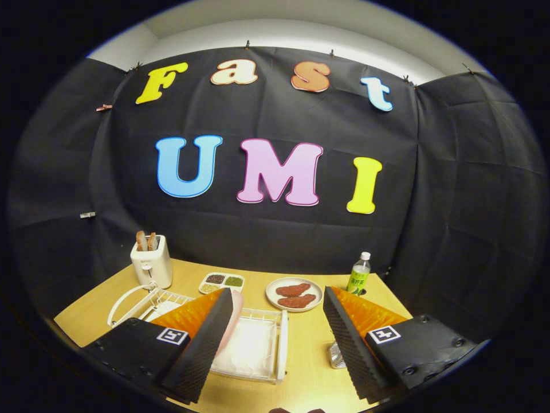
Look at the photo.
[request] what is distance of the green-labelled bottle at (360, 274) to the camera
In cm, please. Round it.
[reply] Its depth is about 53 cm.
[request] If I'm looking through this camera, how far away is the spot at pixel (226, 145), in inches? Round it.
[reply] It's 29 in away.
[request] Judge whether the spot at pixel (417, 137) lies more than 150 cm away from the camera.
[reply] nope
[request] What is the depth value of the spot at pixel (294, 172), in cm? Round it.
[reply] Roughly 77 cm.
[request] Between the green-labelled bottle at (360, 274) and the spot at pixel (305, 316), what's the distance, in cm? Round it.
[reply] I'd say 23 cm.
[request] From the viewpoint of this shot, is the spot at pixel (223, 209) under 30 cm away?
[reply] nope
